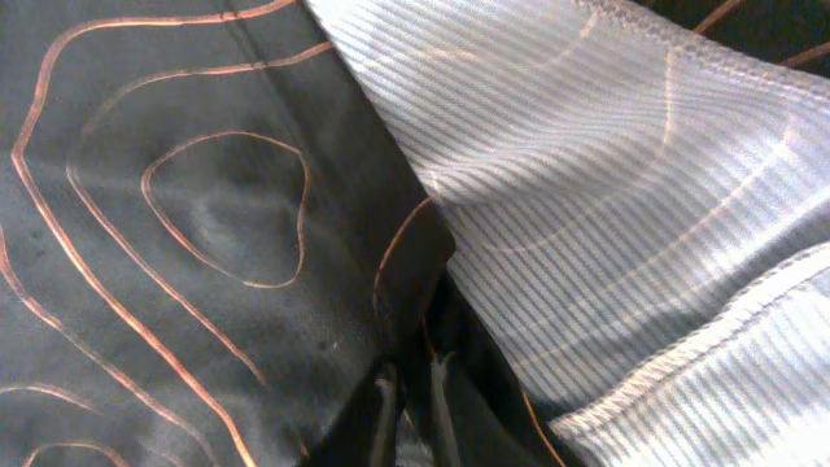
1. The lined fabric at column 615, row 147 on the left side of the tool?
No.
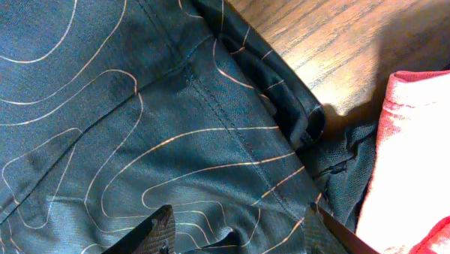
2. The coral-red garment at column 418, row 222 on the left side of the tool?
No.
